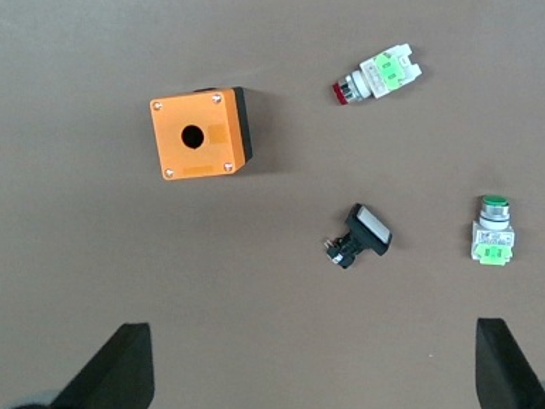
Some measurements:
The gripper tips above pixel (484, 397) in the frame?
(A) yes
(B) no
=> (A) yes
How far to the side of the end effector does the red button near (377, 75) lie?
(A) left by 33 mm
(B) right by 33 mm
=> (B) right by 33 mm
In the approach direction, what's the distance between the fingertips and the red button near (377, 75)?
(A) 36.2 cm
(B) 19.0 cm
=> (A) 36.2 cm
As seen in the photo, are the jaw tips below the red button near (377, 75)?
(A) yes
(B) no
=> (A) yes
